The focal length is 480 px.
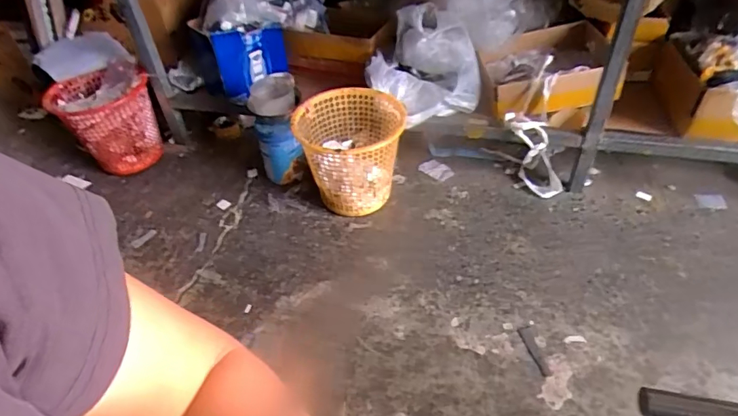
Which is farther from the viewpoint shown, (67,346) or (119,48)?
(119,48)

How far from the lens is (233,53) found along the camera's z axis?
135.7cm

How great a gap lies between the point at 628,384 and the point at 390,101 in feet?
2.764

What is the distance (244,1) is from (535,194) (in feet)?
3.139

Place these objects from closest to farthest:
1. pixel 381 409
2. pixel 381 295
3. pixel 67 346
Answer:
1. pixel 67 346
2. pixel 381 409
3. pixel 381 295

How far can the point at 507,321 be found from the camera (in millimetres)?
1047

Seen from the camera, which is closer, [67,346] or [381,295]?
[67,346]

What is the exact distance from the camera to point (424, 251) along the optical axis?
3.917 feet

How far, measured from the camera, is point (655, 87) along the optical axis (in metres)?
1.433

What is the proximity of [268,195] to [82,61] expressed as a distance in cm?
66.8

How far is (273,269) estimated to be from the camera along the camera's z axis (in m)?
1.186

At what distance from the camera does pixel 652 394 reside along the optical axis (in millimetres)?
385

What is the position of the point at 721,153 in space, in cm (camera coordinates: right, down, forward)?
(84.5, -12.9, 114.8)

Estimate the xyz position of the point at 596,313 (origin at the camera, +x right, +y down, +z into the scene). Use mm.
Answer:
(498, 232, 1050)

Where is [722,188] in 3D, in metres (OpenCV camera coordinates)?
(0.965, -0.053, 1.310)

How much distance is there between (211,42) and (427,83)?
623 millimetres

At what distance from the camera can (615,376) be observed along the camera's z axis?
3.131ft

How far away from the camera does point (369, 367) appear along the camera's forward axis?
98.6 centimetres

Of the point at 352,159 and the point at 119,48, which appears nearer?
the point at 352,159

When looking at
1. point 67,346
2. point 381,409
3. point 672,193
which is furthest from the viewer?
point 672,193

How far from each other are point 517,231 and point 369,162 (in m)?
0.418

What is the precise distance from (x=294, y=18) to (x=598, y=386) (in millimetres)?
1235

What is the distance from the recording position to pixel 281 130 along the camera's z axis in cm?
127.1
